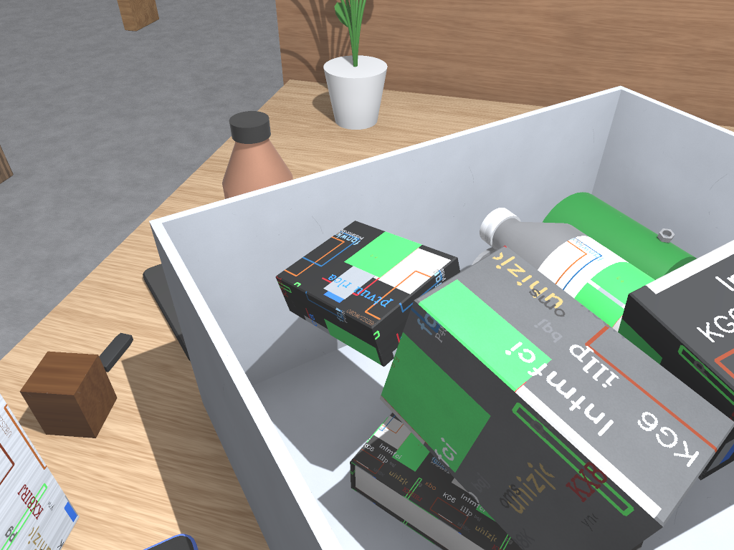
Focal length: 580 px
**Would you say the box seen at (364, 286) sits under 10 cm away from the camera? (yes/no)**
no

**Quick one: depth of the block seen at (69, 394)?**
~39.0 cm

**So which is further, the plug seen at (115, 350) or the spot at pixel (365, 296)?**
the plug seen at (115, 350)

